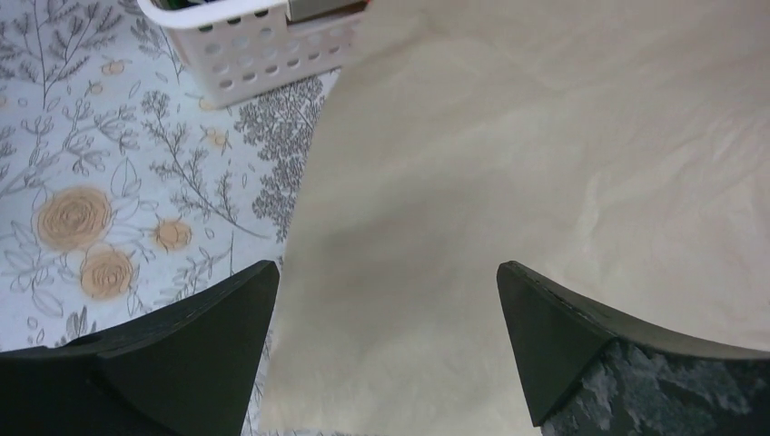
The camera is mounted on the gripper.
Against the white basket near (247, 54), is the paper near (544, 131) positioned right or left in this shot?
[1] right [2] left
1
Image-space vertical direction needed to move the white basket near (247, 54) onto the paper near (544, 131): up or down?
[1] up [2] down
2
